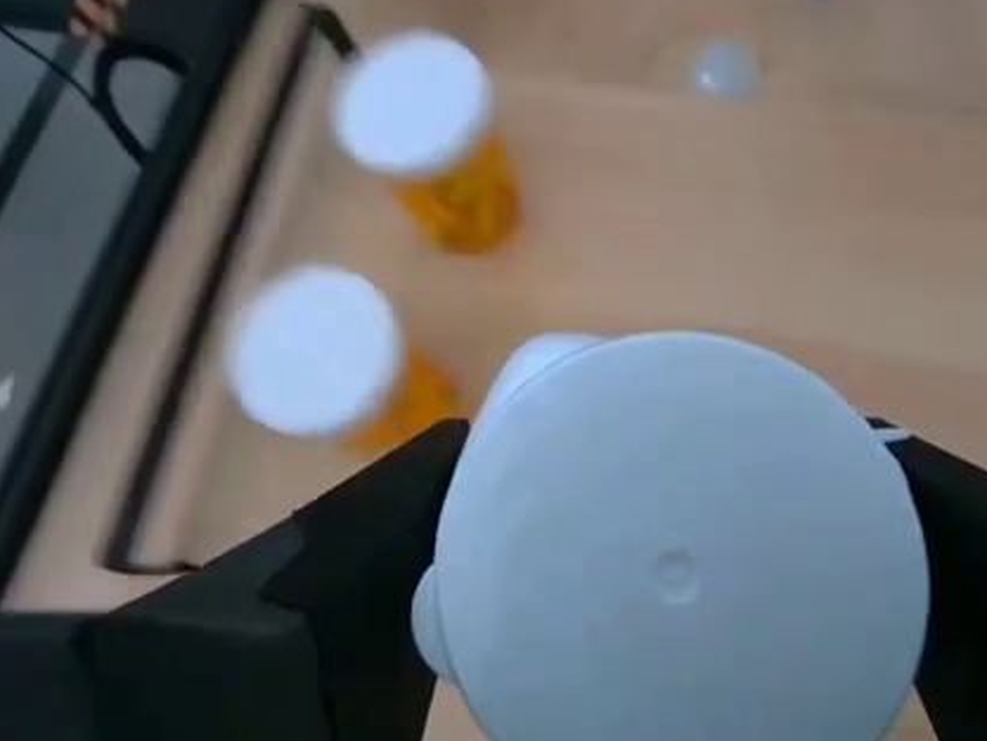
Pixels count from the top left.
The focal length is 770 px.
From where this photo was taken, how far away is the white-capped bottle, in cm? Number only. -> 6.3
